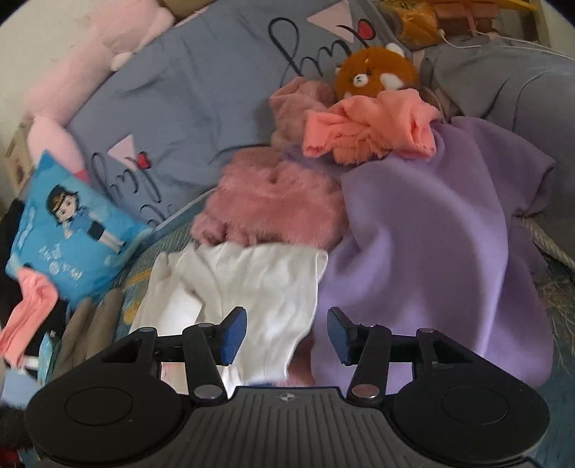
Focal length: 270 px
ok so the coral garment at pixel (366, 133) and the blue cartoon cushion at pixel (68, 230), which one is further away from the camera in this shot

The blue cartoon cushion

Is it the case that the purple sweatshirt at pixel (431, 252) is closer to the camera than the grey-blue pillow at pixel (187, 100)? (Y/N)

Y

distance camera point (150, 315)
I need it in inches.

13.2 inches

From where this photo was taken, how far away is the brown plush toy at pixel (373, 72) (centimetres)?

35.2 centimetres

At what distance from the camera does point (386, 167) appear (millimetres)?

239 millimetres

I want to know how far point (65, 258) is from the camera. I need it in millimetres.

508 millimetres

